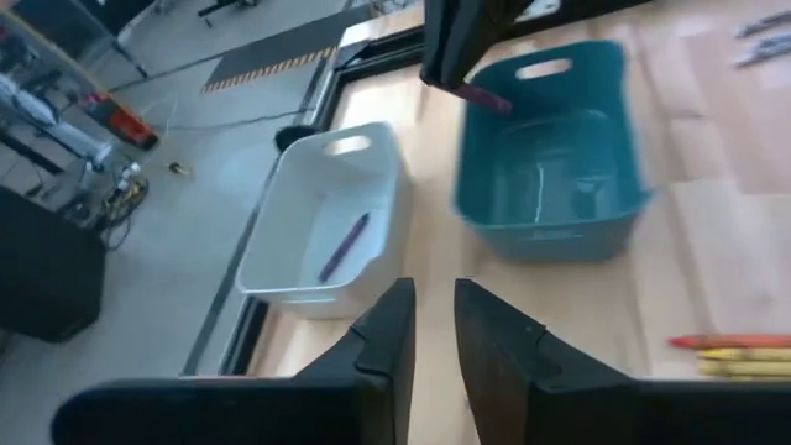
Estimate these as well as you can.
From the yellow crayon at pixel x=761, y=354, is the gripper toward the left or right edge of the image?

left

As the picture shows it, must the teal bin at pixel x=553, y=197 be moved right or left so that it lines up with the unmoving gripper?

left

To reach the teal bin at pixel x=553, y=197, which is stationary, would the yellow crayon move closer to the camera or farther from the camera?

farther

